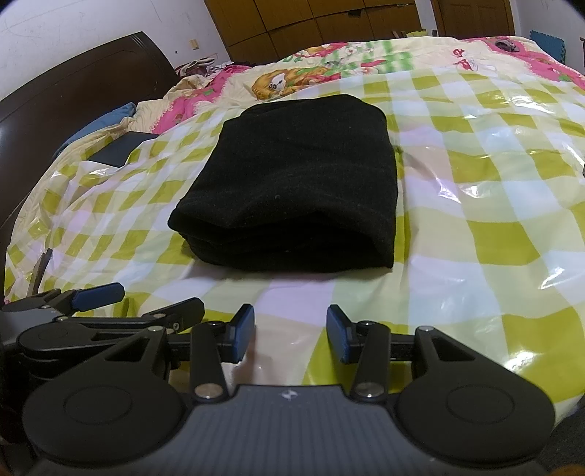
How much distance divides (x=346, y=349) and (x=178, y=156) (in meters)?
0.532

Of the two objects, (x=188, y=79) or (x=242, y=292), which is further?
(x=188, y=79)

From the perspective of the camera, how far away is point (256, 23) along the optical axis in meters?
1.806

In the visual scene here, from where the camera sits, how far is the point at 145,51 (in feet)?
3.768

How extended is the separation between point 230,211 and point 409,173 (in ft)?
0.602

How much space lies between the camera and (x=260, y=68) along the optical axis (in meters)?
1.055

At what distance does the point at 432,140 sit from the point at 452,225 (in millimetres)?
142

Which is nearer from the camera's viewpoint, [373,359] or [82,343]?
[373,359]

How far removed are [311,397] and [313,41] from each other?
250.8cm

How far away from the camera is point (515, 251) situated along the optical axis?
0.151 m

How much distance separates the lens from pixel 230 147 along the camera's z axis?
287mm

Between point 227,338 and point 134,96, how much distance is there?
4.976 ft

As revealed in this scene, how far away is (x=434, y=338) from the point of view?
7.8 centimetres

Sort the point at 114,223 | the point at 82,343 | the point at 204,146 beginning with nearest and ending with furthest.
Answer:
the point at 82,343 → the point at 114,223 → the point at 204,146

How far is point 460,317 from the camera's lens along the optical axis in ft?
0.439

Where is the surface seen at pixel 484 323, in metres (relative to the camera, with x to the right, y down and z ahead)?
(0.119, 0.048, 0.125)

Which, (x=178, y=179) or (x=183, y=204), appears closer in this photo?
(x=183, y=204)

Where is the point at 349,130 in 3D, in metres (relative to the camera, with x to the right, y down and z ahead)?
(0.069, -0.122, 0.270)

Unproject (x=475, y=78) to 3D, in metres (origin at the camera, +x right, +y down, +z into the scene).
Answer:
(0.389, -0.336, 0.373)

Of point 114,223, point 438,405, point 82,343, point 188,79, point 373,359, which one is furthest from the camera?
point 188,79

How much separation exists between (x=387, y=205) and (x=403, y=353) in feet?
0.407

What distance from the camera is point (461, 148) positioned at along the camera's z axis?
256 mm

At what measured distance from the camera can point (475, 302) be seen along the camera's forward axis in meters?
0.136
